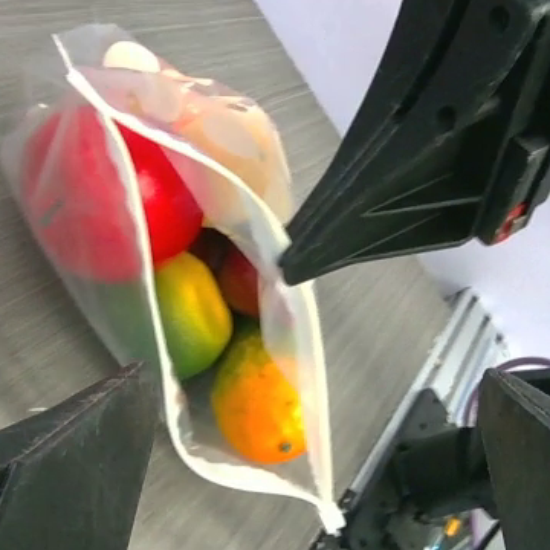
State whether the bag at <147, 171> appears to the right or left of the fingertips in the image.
Left.
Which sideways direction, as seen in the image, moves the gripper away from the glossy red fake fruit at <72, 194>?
Right.
